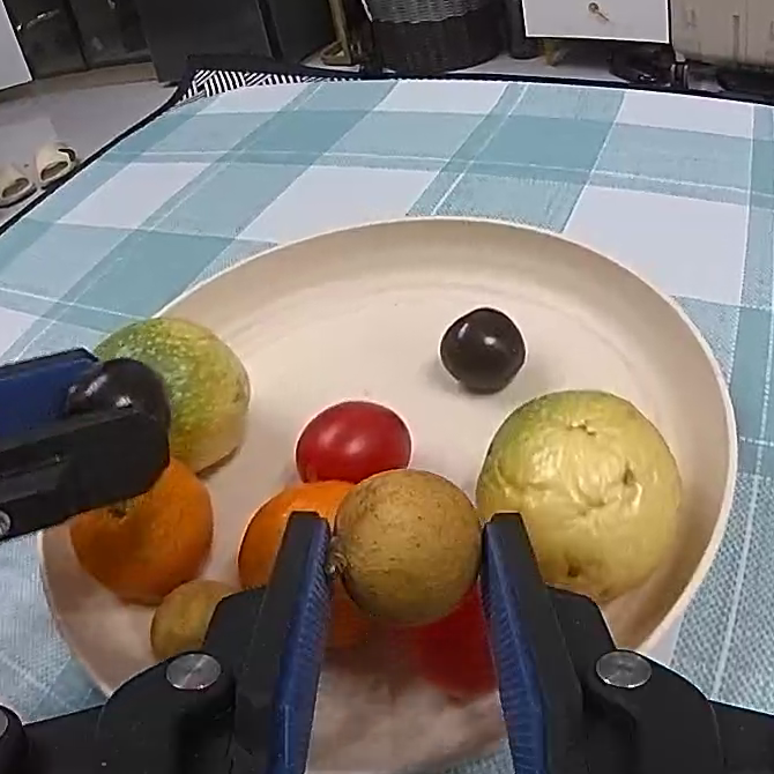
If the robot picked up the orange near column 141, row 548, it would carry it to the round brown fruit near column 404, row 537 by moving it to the right in the frame.
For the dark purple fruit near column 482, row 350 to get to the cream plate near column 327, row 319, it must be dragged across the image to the left.
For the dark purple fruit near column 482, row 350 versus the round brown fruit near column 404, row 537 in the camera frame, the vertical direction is up.
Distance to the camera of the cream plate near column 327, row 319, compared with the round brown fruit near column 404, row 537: farther.
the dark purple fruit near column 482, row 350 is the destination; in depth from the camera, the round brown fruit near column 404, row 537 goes farther
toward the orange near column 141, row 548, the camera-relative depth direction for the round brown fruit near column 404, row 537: farther
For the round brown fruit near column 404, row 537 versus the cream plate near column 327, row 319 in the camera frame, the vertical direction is down.
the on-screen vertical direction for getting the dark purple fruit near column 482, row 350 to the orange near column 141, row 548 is down
